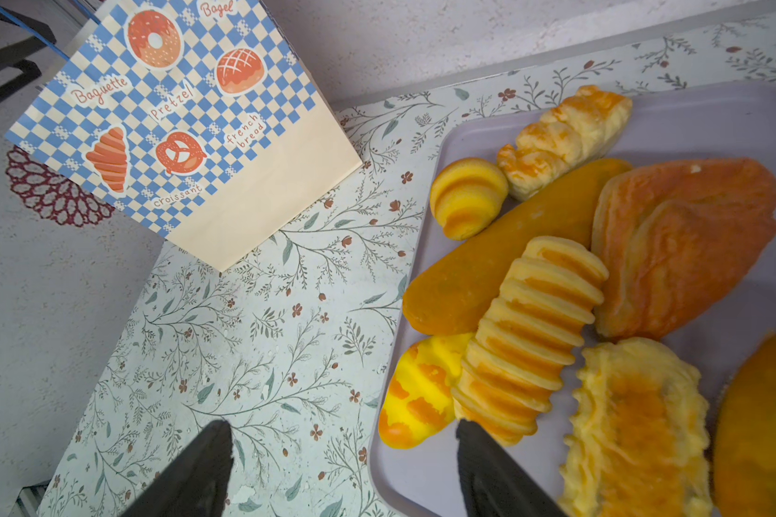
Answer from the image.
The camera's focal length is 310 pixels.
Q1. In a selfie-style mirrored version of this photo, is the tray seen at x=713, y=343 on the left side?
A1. Yes

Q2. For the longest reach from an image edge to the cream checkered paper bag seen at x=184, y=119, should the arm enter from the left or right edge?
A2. Right

